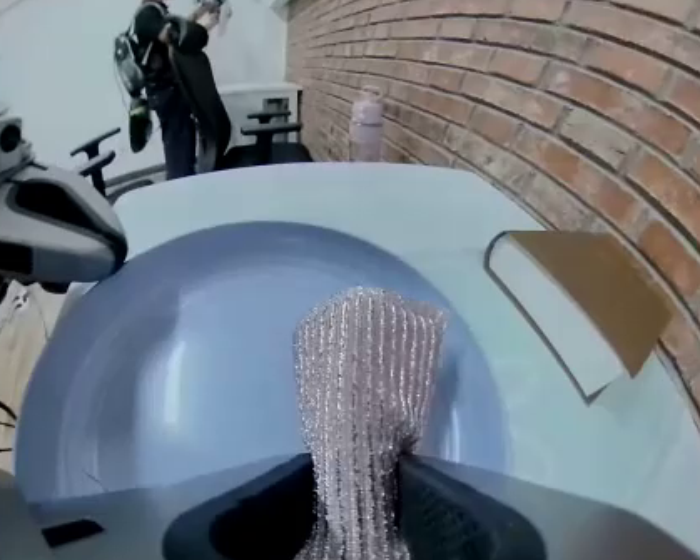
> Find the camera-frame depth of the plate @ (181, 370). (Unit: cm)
12.8 cm, roughly.
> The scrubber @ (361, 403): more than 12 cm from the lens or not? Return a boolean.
false
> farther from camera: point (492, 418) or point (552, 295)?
That would be point (552, 295).
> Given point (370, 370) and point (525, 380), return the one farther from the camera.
The farther one is point (525, 380).
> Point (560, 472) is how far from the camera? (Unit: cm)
About 10.1 cm from the camera.
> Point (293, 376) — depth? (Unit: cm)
Depth: 13.3 cm.
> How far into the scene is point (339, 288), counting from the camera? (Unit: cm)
17.7 cm or so.
